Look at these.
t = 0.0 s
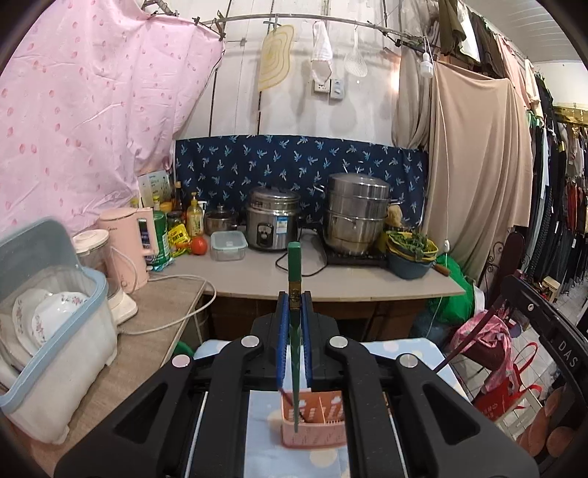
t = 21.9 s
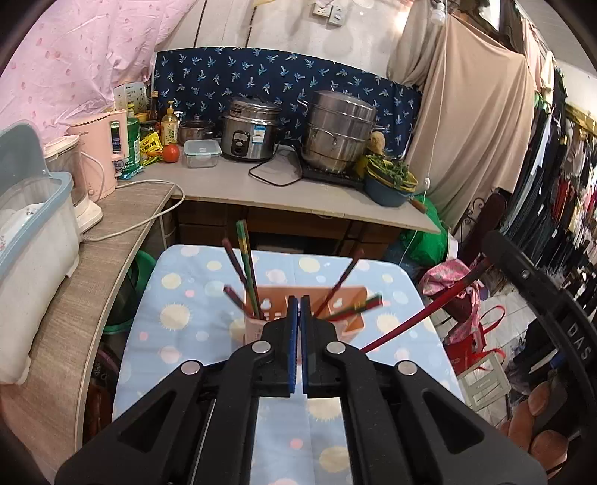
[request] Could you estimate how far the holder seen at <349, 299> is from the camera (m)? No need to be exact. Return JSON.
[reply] {"value_m": 0.37}
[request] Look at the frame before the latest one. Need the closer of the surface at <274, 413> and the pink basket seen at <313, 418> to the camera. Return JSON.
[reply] {"value": "pink basket seen at <313, 418>"}
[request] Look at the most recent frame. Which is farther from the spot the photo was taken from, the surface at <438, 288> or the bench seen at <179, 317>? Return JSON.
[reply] {"value": "surface at <438, 288>"}
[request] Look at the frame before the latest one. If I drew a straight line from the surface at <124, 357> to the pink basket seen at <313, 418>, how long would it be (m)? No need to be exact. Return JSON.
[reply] {"value_m": 0.42}
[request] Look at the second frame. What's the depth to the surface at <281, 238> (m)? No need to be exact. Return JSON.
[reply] {"value_m": 1.26}
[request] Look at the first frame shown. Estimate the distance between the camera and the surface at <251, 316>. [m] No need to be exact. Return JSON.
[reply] {"value_m": 0.89}
